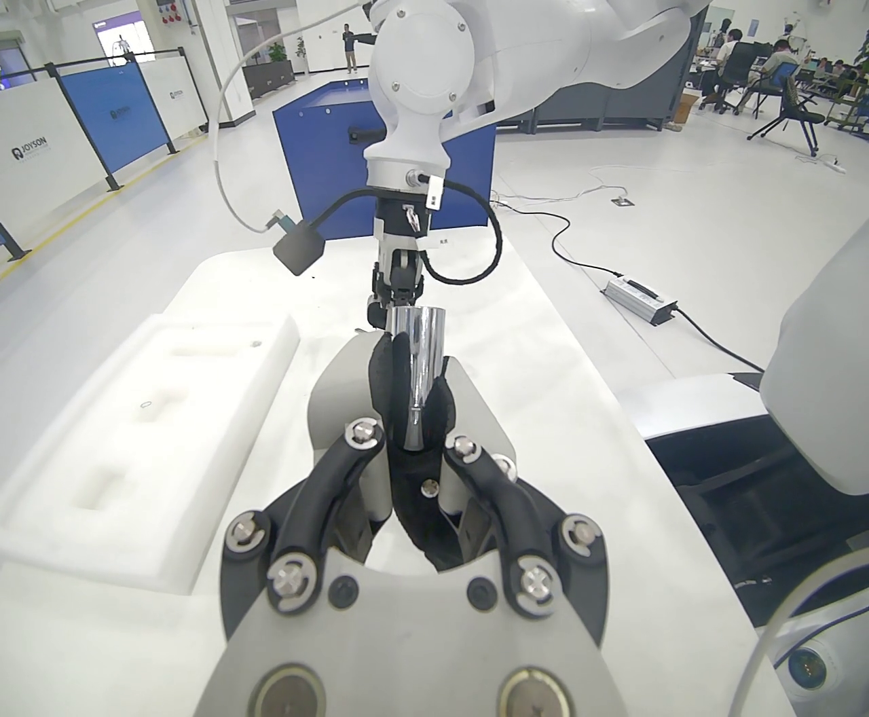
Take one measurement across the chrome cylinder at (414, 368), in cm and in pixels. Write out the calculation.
Real size ≈ 5.0 cm
Edges: (412, 450), (416, 306)
Apparent size = √((416 - 412)² + (450 - 306)²) = 144 px
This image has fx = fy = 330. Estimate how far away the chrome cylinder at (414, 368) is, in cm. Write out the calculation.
Distance from the camera = focal length · real size / apparent size = 330 · 5.0 / 144 = 11.5 cm
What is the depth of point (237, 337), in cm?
39.8
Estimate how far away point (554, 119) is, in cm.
364.4
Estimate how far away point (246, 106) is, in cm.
524.8
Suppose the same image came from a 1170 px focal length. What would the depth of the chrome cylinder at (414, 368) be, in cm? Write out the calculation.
Distance from the camera = focal length · real size / apparent size = 1170 · 5.0 / 144 = 40.6 cm
